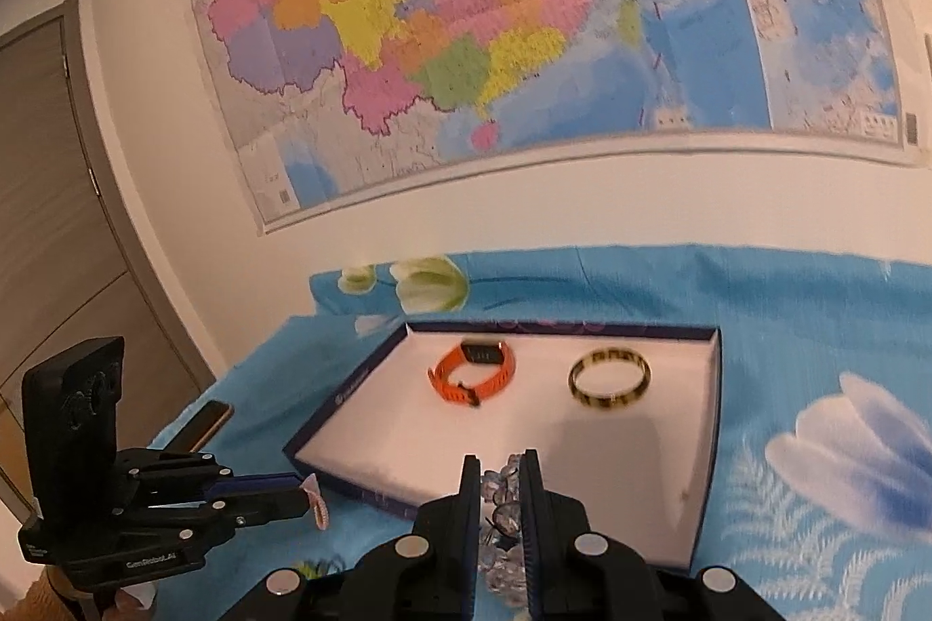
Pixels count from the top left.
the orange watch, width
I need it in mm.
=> Approximately 68 millimetres.
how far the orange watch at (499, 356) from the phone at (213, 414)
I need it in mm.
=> 371 millimetres
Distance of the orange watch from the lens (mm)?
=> Close to 347 millimetres.
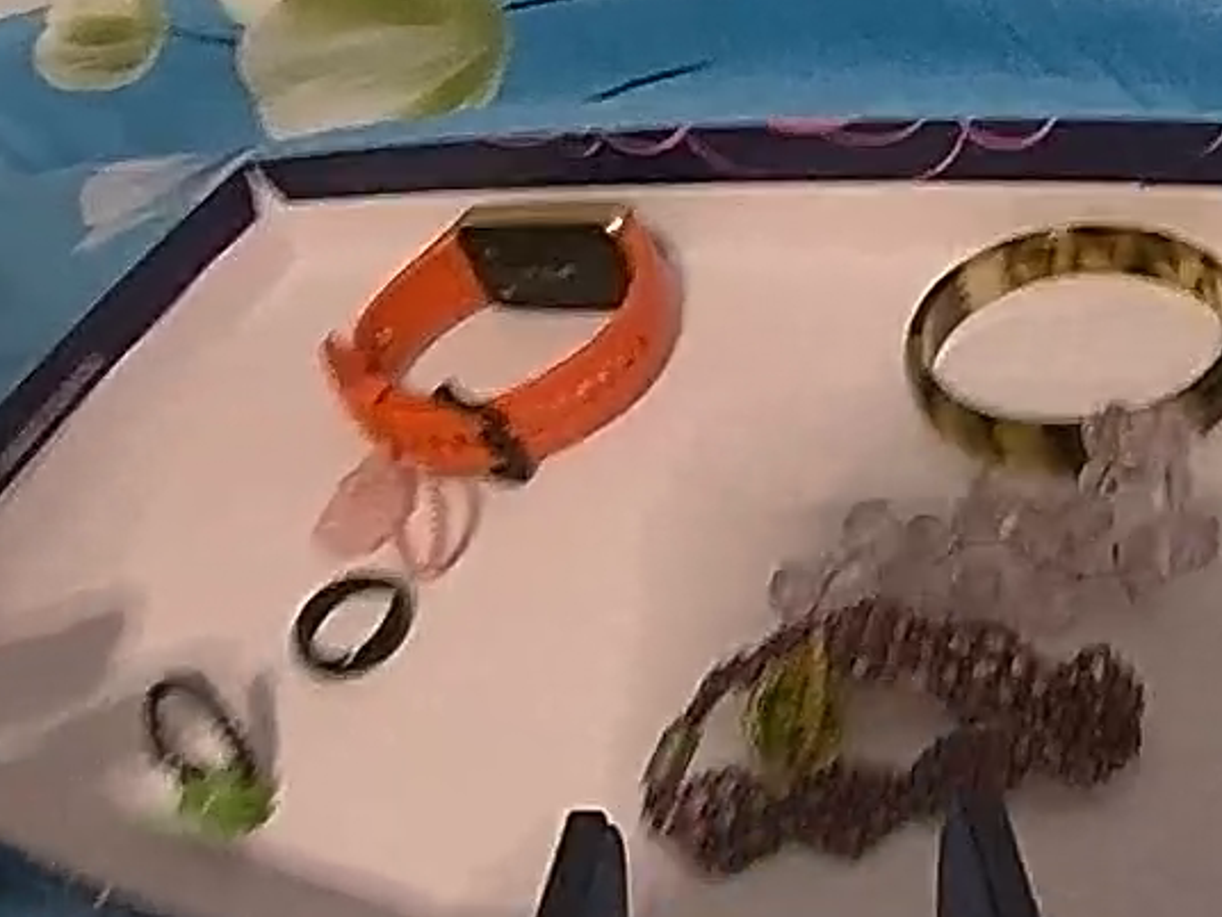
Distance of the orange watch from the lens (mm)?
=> Close to 281 millimetres.
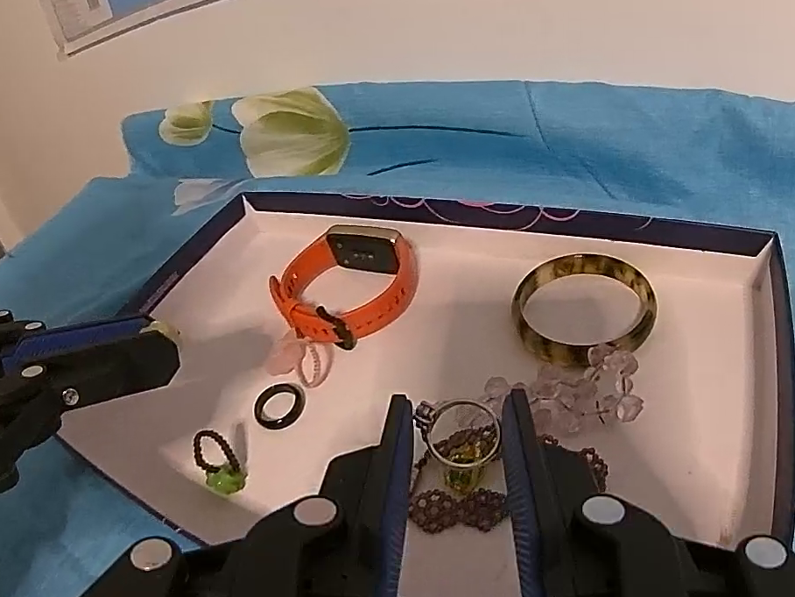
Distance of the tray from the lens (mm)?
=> Close to 164 millimetres.
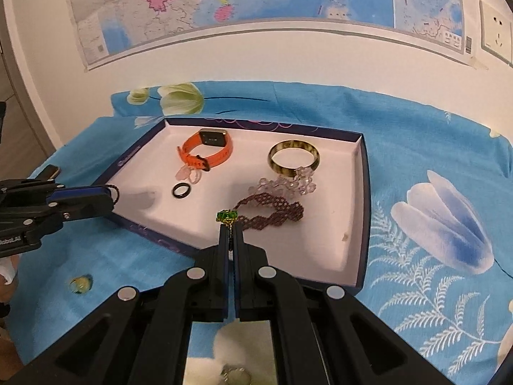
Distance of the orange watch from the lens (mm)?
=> Close to 293 millimetres.
